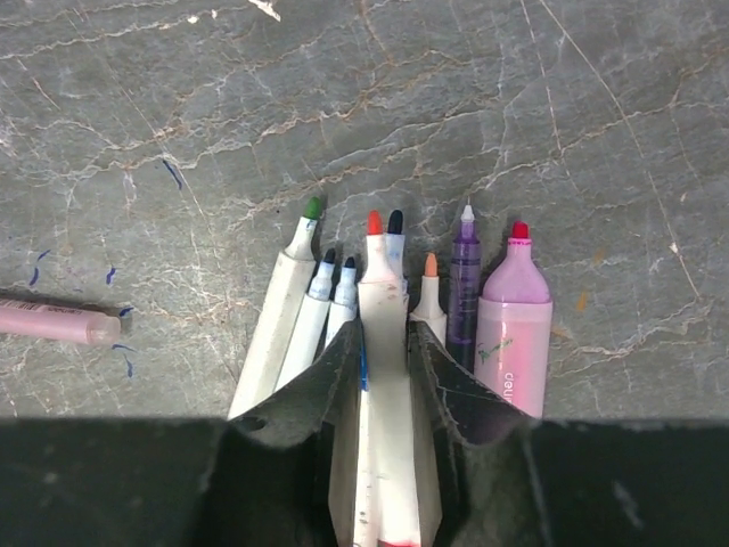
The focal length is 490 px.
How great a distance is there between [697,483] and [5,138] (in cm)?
20.9

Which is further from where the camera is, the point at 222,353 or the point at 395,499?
the point at 222,353

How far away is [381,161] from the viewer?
162 mm

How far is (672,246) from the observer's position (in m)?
0.157

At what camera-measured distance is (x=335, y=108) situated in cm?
16.0

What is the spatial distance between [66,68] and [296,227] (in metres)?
0.091

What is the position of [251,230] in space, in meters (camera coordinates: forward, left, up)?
(0.169, 0.038, 0.014)

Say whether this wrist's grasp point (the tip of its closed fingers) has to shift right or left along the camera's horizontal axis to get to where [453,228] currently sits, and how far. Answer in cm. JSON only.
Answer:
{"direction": "right", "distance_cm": 2.3}

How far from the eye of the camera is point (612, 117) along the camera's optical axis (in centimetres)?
15.3

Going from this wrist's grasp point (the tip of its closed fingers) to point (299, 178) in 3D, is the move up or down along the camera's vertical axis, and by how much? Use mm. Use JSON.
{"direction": "up", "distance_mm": 49}

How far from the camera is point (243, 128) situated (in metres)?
0.164

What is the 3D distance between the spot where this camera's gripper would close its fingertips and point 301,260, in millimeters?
38

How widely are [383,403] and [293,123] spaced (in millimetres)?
94

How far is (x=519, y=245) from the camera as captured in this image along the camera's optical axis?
0.502 feet

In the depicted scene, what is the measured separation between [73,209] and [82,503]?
168mm

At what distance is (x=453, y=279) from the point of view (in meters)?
0.161

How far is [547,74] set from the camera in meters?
0.153

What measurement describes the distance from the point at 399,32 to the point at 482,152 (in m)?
0.046

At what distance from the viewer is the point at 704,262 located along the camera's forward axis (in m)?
0.157

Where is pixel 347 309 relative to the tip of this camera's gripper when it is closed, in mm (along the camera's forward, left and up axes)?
(15, 12, 5)

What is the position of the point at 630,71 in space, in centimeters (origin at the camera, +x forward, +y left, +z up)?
(15.0, -8.4, 6.4)

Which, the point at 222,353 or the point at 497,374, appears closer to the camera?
the point at 497,374

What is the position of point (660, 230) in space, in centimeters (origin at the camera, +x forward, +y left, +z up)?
(15.7, -9.8, 1.4)

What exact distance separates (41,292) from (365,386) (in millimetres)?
121
